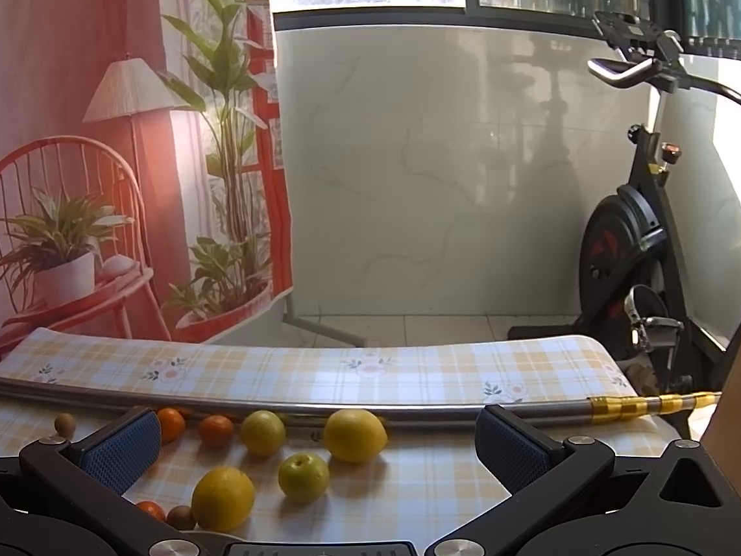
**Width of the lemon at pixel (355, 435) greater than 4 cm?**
yes

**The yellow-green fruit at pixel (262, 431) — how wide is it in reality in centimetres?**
4.8 cm

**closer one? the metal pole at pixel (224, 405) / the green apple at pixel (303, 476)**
the green apple

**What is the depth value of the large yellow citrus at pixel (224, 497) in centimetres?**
38.4 cm

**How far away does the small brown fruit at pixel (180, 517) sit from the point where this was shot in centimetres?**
38.9 cm

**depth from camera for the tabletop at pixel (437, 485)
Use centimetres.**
43.4 cm

